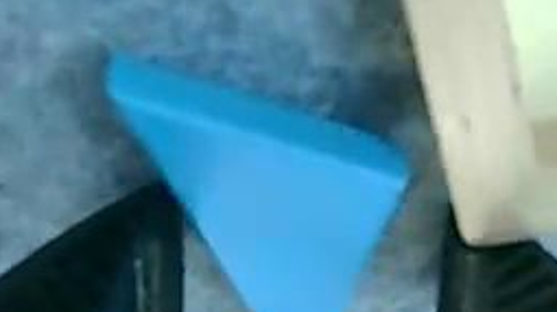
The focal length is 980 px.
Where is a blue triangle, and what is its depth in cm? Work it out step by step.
Position in the image: (291, 193)
Opposite edges: (196, 226), (348, 127)
Span in the image = √((348 − 196)² + (226 − 127)²) = 181 px
True span ≈ 2.1 cm
Distance from the camera = focal length × true span ÷ span in the image = 980 × 2.1 ÷ 181 = 11.4 cm
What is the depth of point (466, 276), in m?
0.106
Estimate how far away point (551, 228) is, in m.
0.106
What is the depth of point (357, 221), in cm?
10.8
